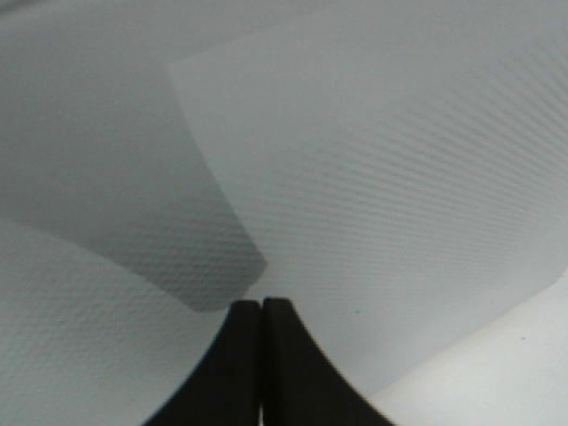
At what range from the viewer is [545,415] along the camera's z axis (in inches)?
10.32

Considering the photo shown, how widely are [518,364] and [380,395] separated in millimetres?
71

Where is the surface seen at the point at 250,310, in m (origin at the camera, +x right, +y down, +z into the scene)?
(-0.007, 0.020, 0.109)

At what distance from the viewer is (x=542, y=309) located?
11.54 inches

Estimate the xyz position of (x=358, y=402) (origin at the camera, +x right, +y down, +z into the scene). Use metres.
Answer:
(0.011, 0.027, 0.078)

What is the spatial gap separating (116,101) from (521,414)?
0.255 metres

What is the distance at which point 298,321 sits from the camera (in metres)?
0.104

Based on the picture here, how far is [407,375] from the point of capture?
0.891 ft

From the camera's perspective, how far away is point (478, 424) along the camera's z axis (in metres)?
0.261

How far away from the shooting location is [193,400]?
3.05 inches

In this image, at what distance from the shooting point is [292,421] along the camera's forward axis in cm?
7.2

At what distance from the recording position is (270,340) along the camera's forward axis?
0.096 meters

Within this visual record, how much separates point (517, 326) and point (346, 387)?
0.235m

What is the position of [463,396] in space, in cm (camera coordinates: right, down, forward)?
(8.6, 8.8, 26.8)

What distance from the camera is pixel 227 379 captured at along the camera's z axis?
0.083m

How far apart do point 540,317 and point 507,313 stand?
0.016m
